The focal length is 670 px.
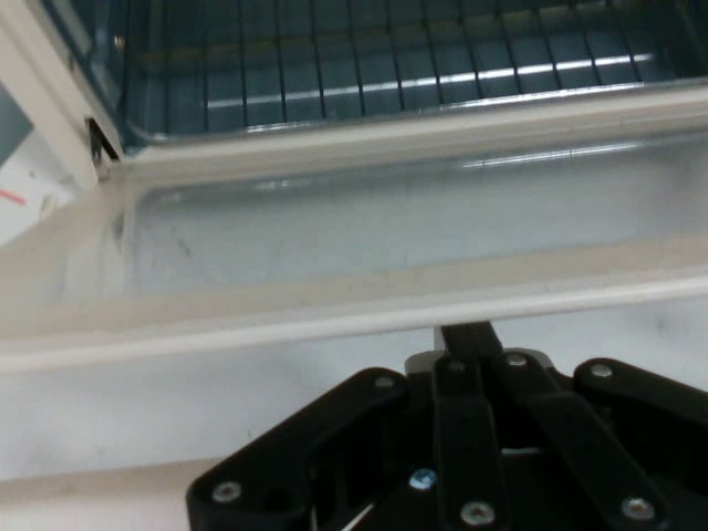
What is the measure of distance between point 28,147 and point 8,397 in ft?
0.572

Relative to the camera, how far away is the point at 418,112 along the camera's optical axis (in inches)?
14.11

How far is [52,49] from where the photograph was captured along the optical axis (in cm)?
29.5

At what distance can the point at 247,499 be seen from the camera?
0.346 feet

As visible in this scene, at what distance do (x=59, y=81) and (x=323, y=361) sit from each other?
0.619 feet

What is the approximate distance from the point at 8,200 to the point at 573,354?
0.354 metres

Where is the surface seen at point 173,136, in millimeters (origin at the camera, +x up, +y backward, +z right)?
(69, -361, -97)

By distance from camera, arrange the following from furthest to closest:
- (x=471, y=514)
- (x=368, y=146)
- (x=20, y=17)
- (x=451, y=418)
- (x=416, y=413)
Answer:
(x=368, y=146)
(x=20, y=17)
(x=416, y=413)
(x=451, y=418)
(x=471, y=514)

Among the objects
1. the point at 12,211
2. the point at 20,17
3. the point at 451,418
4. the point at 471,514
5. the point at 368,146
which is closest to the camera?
the point at 471,514

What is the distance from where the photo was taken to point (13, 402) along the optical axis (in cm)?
36.4

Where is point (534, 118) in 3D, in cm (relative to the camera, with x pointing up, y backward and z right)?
(7.6, -35.1, 9.4)

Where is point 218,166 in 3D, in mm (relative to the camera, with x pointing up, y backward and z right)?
(54, -367, -75)

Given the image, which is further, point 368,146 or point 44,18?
point 368,146

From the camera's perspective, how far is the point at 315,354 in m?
0.364

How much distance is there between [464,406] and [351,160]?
24.8 centimetres

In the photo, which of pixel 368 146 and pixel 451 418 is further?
pixel 368 146

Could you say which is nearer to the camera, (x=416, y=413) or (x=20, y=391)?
(x=416, y=413)

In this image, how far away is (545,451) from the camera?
11.7 cm

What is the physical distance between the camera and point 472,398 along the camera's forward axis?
0.411 ft

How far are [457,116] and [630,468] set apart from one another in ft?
0.912

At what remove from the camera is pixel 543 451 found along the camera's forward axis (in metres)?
0.118

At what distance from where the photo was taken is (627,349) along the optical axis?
13.78 inches

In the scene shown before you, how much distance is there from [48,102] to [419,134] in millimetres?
185
